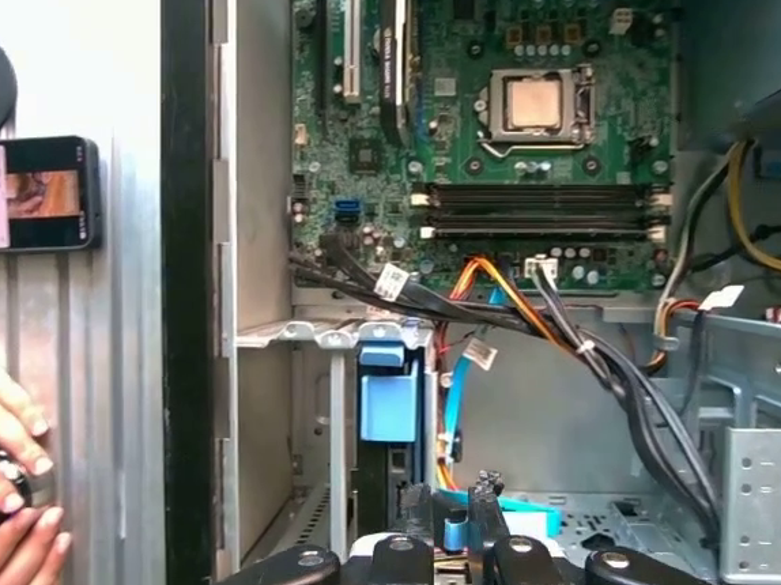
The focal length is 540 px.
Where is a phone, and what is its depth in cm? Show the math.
Position in the image: (41, 181)
Endpoints: (42, 138), (42, 251)
Span in pixels = 251 - 138 = 113 px
Actual span ≈ 7.8 cm
Distance from the camera = focal length × actual span / span in pixels = 540 × 7.8 / 113 = 37.3 cm
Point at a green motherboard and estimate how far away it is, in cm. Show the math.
Position in the image: (482, 112)
Endpoints: (294, 124), (672, 129)
Span in pixels = √((672 - 294)² + (129 - 124)²) = 378 px
Actual span ≈ 24.5 cm
Distance from the camera = focal length × actual span / span in pixels = 540 × 24.5 / 378 = 35.0 cm
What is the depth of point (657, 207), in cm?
33.0
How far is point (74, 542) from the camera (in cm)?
39.4
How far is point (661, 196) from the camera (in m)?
0.325
